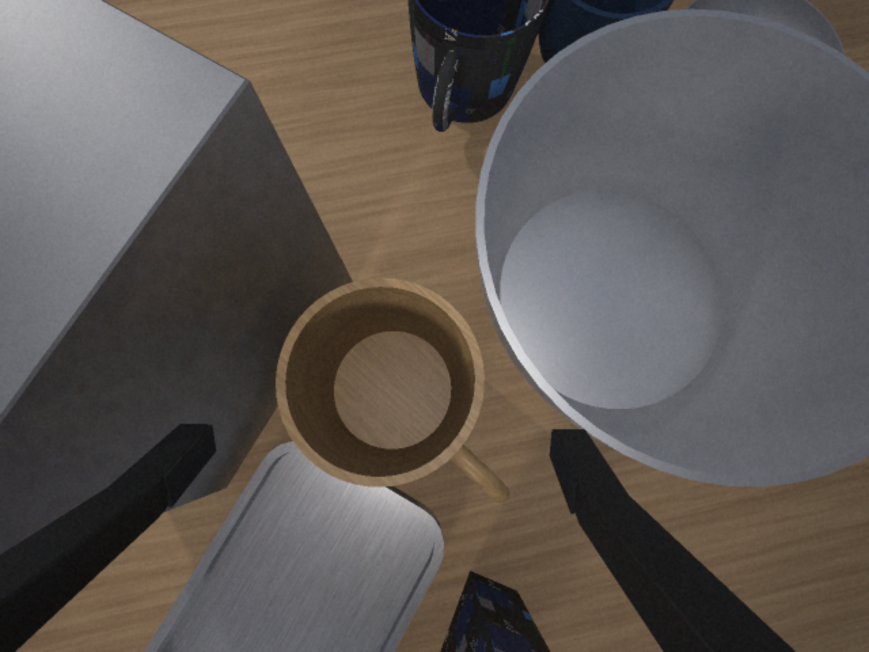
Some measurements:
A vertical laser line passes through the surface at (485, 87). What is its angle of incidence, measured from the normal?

86°

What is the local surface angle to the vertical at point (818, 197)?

12°

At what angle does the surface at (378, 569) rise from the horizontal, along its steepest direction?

0°

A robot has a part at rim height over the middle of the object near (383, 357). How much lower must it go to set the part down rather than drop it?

0.104 m

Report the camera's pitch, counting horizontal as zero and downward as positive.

80°

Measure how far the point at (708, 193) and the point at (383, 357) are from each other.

0.249 m

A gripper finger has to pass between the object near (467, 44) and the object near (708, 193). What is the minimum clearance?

0.050 m

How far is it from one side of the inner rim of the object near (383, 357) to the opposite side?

0.089 m

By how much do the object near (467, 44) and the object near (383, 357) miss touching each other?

0.126 m

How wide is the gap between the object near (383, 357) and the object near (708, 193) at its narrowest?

0.011 m

